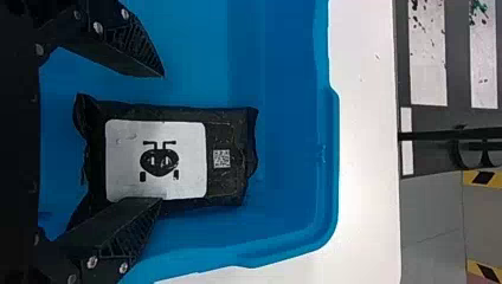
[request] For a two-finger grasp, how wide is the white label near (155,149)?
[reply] 6.5 centimeters
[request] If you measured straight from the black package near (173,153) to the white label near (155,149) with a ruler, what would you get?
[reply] 1.2 centimeters
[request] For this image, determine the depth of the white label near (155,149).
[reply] 17.5 centimeters
